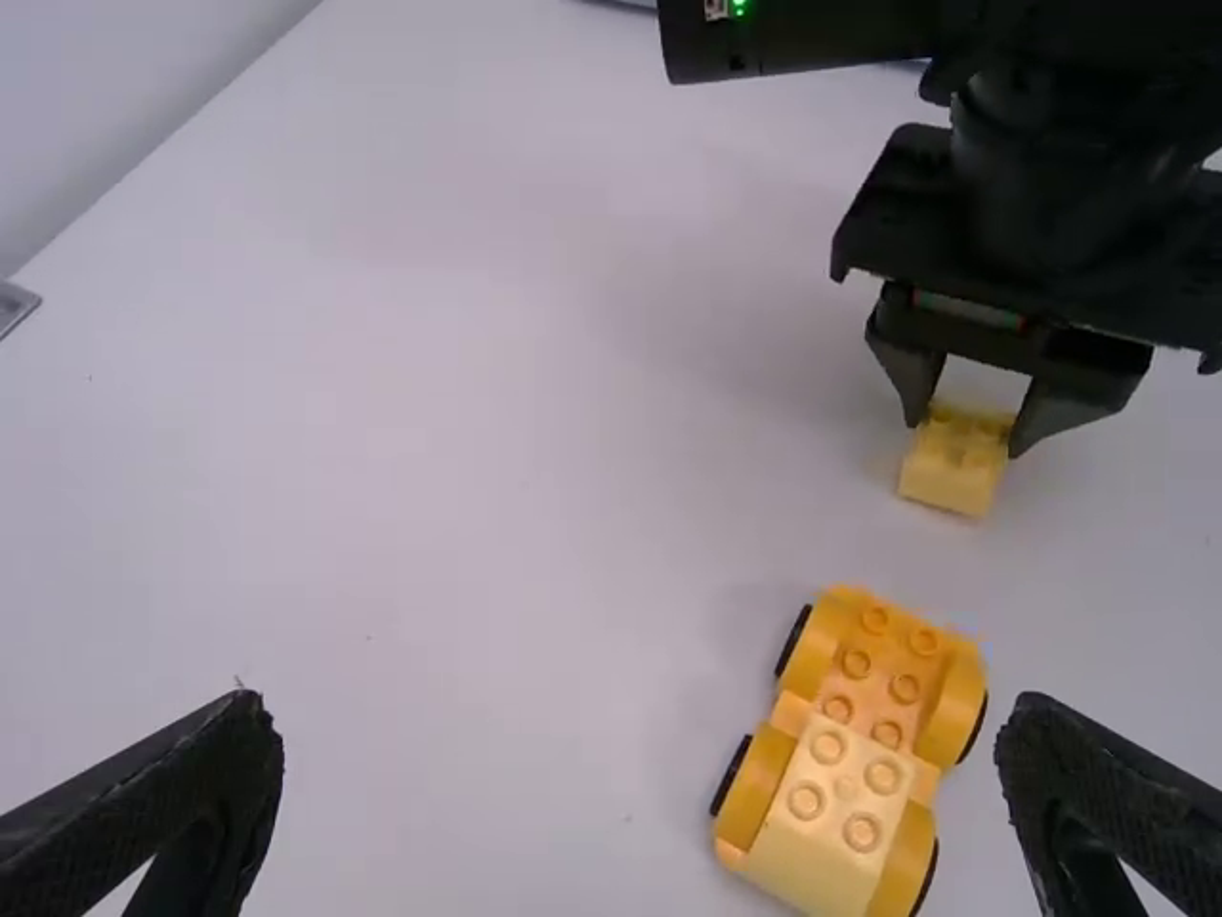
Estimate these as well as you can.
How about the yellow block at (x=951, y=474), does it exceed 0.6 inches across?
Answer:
yes
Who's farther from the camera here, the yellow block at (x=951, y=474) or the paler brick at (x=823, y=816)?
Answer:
The yellow block, it's more distant.
